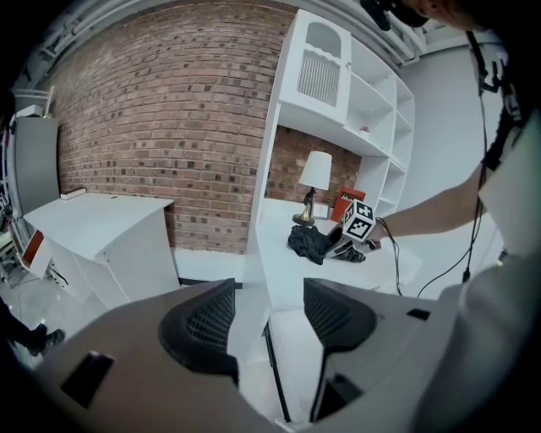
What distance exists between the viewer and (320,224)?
0.746 m

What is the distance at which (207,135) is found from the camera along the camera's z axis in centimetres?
62.4

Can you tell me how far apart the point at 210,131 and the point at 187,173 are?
0.938ft

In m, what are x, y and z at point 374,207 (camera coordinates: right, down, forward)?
(0.655, -0.051, 0.667)

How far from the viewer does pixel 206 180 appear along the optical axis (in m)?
0.721

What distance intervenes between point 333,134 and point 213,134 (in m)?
0.667

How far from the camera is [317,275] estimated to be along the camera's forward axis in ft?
1.077

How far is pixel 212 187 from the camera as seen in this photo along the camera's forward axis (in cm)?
74.4

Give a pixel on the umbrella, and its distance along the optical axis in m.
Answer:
[309, 240], 0.410 m

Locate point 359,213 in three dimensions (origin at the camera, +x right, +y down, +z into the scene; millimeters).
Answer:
(220, -6, 276)

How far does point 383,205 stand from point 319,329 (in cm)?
114.5

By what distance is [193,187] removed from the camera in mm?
718

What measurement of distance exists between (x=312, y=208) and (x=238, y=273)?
787 mm

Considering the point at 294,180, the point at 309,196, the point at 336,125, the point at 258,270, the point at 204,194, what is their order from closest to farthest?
the point at 258,270 < the point at 336,125 < the point at 309,196 < the point at 204,194 < the point at 294,180

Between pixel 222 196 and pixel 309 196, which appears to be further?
pixel 222 196

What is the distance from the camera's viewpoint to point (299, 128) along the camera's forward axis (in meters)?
0.623

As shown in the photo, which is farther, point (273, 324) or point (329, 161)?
point (329, 161)

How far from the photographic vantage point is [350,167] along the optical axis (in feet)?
2.830
